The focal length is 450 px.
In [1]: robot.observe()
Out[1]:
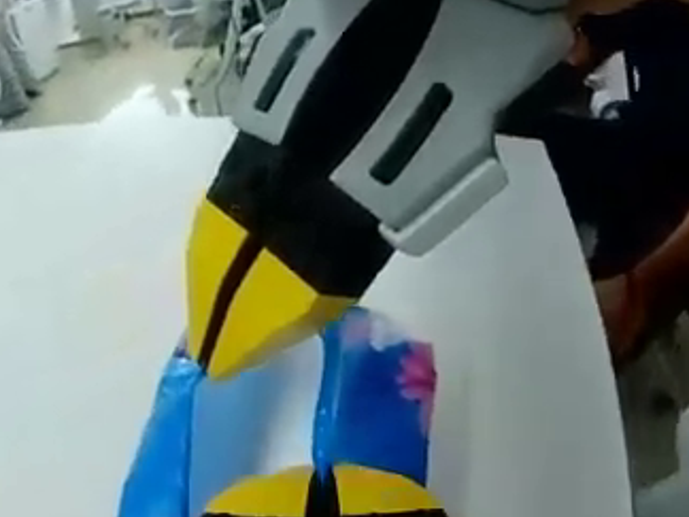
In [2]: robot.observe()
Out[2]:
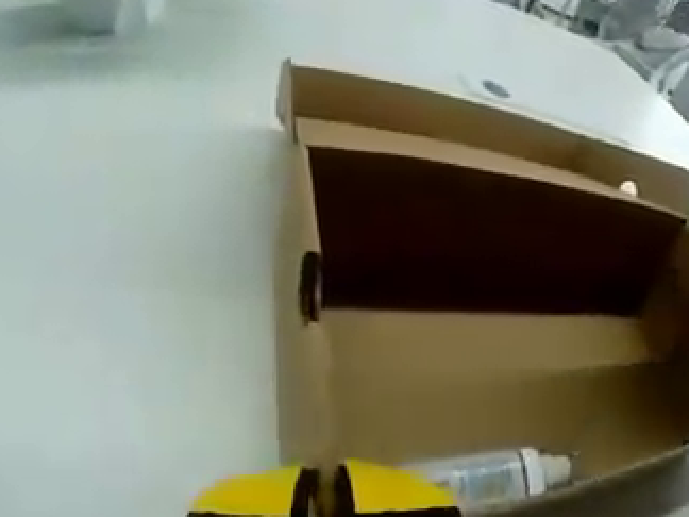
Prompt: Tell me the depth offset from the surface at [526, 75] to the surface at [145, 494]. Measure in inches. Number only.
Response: -17.5

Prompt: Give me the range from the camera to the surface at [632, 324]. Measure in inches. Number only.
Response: 11.9

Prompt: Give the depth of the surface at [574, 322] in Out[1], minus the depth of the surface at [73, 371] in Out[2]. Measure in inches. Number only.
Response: 6.9

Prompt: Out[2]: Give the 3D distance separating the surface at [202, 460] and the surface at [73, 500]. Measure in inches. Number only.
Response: 2.6

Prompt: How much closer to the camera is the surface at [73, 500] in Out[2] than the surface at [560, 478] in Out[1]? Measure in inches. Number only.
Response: 4.6

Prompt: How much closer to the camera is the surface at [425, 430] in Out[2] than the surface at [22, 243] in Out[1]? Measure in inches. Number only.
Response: 9.1

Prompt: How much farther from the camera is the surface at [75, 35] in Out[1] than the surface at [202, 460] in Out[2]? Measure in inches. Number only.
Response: 132.1

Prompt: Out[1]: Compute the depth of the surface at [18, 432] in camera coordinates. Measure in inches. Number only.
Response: 11.0

